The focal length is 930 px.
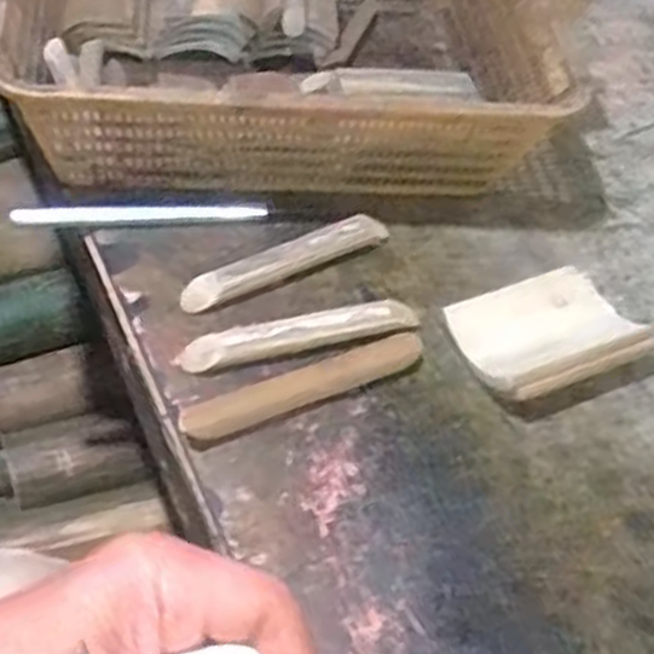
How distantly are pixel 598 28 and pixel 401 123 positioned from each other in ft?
1.23

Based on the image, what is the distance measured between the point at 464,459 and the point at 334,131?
0.22m

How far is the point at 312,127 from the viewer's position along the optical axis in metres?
0.59

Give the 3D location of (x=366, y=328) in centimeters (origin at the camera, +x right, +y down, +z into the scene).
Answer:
(2.5, 0.0, 58.3)

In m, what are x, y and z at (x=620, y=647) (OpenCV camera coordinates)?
(0.152, 0.166, 0.503)

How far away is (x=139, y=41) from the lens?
0.69 meters

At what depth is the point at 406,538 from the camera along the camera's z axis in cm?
51.7

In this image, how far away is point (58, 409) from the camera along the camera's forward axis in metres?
1.07

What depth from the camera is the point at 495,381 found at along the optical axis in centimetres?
56.8

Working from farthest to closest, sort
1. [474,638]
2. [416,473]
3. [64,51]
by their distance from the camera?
[64,51] → [416,473] → [474,638]

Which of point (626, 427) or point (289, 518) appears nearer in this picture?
point (289, 518)

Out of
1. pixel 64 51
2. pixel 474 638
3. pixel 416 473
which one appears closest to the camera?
pixel 474 638

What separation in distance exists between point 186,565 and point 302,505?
0.23 meters

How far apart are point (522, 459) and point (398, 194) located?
21.5 centimetres

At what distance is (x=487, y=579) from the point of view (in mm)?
511

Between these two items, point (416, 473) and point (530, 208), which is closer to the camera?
point (416, 473)

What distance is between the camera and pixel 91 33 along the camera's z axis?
2.249 ft

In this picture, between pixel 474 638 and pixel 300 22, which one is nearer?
pixel 474 638

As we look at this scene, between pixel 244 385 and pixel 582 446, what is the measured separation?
20.7 centimetres

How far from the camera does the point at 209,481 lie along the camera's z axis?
519mm

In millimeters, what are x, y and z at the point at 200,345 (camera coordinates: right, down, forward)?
(-77, 11, 560)

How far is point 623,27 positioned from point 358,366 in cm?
50.2

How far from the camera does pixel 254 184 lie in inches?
25.42
